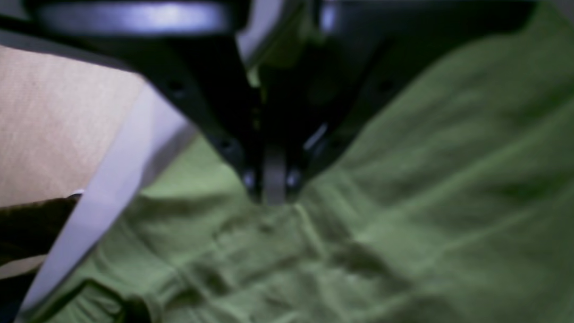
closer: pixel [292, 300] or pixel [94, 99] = pixel [292, 300]
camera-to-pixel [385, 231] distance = 124 millimeters
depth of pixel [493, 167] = 111 millimeters
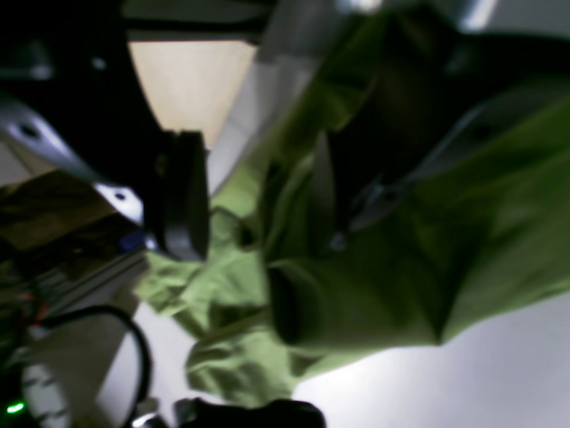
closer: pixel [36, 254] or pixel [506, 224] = pixel [506, 224]
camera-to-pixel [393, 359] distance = 243 millimeters
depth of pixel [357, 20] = 170 millimeters
